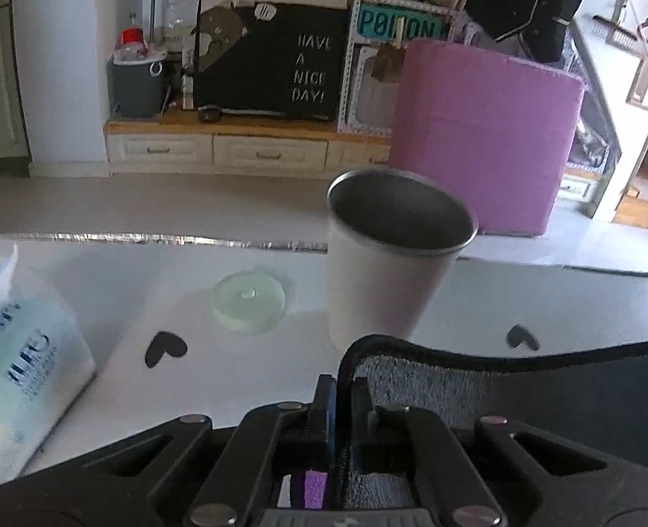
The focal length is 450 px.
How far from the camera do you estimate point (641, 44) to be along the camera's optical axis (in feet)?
4.846

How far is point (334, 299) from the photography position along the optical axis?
10.51 inches

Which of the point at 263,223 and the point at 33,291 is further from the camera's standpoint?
the point at 263,223

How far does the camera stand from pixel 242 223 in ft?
5.427

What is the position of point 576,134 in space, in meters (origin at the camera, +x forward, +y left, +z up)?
(1.818, -1.200, 0.633)

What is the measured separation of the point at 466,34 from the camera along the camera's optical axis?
1.514 m

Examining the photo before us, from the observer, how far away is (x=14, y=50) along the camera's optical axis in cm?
143.8

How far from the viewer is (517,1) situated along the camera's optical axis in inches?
53.75

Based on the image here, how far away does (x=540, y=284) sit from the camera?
369 millimetres

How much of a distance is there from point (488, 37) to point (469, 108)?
35.0cm

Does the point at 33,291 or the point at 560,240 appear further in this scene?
the point at 560,240

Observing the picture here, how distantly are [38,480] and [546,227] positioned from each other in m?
2.063

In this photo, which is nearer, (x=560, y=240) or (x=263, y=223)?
(x=263, y=223)

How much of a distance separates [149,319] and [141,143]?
5.655 feet

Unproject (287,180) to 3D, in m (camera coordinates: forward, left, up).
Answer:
(1.935, 0.161, 0.367)

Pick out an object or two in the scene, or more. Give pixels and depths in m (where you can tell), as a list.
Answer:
- towel (584, 408)
- white metal cup (387, 265): 0.218 m
- white table (613, 306): 0.358 m
- small round green disc (247, 297): 0.306 m

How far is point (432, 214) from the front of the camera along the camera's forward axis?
0.847 feet

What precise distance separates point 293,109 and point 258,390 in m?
1.704
